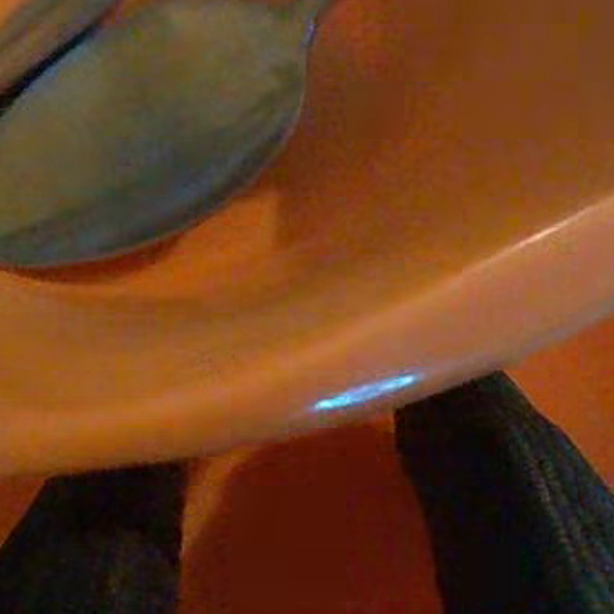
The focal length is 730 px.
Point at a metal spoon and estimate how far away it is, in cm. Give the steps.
Location: (168, 111)
Endpoints: (153, 7), (263, 166)
Apparent span = sqrt((263 - 153)^2 + (166 - 7)^2) = 193 px
Physical span ≈ 2.9 cm
Depth = focal length * physical span / apparent span = 730 * 2.9 / 193 = 11.0 cm
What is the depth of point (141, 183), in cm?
11.2
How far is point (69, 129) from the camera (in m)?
0.114
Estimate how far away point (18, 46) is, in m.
0.119
